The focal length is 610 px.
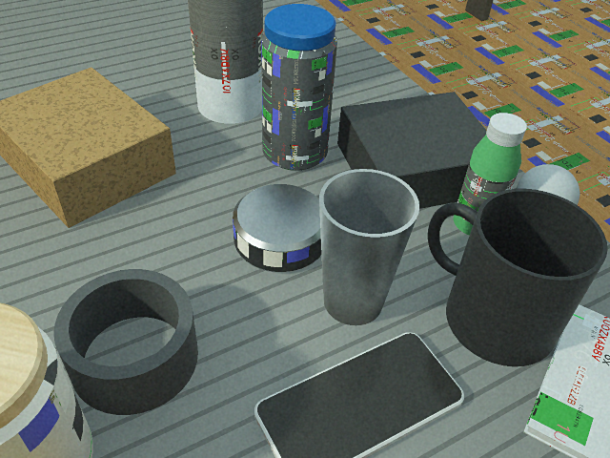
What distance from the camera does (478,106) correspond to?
213.0 cm

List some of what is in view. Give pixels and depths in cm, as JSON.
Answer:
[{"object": "bottle", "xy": [492, 164], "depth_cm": 51.7}, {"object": "jar", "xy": [297, 85], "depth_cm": 55.3}, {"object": "phone", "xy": [360, 403], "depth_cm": 43.8}, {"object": "can", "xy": [278, 228], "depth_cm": 52.2}]

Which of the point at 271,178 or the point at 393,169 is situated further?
the point at 271,178

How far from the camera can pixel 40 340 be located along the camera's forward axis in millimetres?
331

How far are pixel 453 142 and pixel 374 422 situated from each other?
293 millimetres

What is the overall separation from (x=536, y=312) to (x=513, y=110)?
72.78 inches

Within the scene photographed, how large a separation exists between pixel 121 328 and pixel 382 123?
31.8 centimetres

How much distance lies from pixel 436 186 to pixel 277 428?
28.0 centimetres

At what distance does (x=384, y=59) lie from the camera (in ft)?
2.622

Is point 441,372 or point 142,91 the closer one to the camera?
point 441,372

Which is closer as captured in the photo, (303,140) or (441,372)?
(441,372)

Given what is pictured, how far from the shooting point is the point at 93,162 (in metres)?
0.538

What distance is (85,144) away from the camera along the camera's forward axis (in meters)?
0.555

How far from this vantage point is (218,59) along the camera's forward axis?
2.061 ft

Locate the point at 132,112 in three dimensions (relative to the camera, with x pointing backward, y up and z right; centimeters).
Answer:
(-59.3, 11.4, -16.8)

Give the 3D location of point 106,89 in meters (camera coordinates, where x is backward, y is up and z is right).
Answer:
(-0.619, 0.142, -0.202)

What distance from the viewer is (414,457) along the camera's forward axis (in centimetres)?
42.0

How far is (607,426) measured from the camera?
1.419 ft
